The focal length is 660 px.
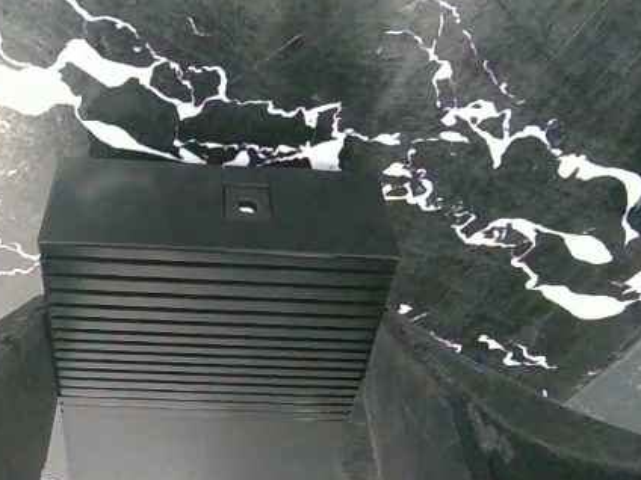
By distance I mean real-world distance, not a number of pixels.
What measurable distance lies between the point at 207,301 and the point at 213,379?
0.078ft

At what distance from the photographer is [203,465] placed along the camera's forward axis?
16.0cm

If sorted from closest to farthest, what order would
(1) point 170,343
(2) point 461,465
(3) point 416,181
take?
(2) point 461,465 < (1) point 170,343 < (3) point 416,181

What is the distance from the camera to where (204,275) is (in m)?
0.120

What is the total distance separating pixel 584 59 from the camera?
5.68 inches

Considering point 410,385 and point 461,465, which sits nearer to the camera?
point 461,465

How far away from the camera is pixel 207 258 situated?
117mm

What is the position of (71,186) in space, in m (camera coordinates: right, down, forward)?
(-0.048, -0.010, 0.121)

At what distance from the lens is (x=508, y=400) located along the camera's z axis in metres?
0.093

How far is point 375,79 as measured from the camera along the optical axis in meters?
0.140

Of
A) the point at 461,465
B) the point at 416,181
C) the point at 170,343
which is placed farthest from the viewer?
the point at 416,181

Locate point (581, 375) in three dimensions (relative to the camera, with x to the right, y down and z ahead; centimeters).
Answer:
(7.6, 4.0, 20.6)

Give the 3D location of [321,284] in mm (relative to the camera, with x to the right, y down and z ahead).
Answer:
(0, 8, 124)

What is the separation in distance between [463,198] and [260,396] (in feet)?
0.218

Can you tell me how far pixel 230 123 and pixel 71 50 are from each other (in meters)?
0.036

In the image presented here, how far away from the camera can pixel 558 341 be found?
196mm

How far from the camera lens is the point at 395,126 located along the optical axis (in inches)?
5.80

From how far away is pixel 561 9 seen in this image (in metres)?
0.137

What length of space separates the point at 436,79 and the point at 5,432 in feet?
0.352

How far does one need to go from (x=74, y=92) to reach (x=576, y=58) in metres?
0.105

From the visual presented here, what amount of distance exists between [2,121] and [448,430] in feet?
0.353

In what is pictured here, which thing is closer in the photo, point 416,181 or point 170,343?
point 170,343
